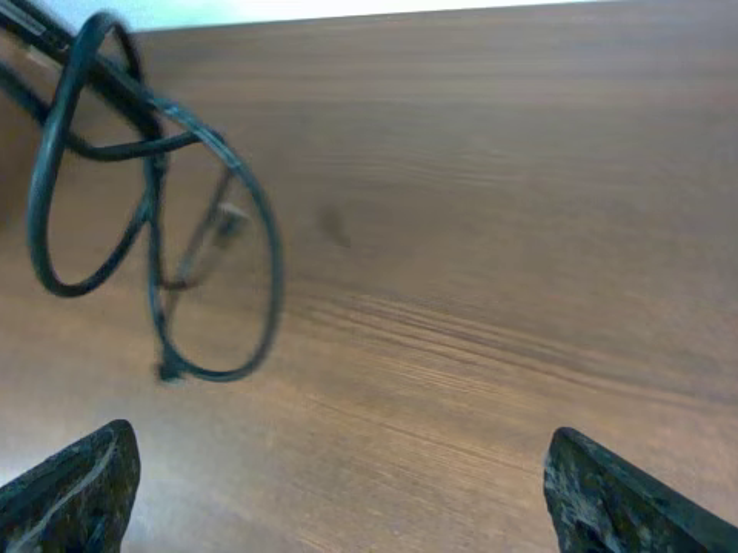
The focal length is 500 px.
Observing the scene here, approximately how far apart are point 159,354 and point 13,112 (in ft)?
1.988

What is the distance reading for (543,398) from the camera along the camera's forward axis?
1.268 feet

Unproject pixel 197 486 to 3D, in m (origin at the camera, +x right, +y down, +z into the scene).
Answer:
(-0.152, 0.185, 0.433)

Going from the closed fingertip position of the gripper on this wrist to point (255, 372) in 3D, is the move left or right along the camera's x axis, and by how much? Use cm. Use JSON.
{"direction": "left", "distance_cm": 10.2}

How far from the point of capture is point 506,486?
1.206 feet

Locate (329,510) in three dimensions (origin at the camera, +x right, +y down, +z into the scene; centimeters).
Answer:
(-3.1, 18.6, 39.4)

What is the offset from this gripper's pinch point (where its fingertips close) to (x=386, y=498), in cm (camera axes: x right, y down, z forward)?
(1.8, 13.7, 29.1)

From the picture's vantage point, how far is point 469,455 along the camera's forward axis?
383 millimetres

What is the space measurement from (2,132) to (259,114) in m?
0.498

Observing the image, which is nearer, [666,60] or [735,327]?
[735,327]

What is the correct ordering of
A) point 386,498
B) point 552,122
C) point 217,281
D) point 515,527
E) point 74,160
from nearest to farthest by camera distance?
point 515,527 < point 386,498 < point 552,122 < point 217,281 < point 74,160

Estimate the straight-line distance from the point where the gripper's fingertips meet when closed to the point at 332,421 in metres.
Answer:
0.342

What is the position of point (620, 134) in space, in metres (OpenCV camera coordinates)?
(0.230, -0.130, 0.465)

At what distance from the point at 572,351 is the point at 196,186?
454 mm

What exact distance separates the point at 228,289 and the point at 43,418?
243 millimetres

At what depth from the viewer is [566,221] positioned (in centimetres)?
44.3

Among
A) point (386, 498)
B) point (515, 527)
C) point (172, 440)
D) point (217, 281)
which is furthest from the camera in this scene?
point (217, 281)

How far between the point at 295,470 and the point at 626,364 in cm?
27.3

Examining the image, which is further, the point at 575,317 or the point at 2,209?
the point at 2,209

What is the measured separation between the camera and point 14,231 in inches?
26.26

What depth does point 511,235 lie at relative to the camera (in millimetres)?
452

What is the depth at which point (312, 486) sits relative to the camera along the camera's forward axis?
405 millimetres

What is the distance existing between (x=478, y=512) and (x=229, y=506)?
206mm

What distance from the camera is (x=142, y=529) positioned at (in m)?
0.430

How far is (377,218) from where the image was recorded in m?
0.500

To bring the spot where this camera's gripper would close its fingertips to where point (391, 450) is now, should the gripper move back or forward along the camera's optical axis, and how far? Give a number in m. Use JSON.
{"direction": "forward", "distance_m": 0.306}

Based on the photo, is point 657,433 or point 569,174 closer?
point 657,433
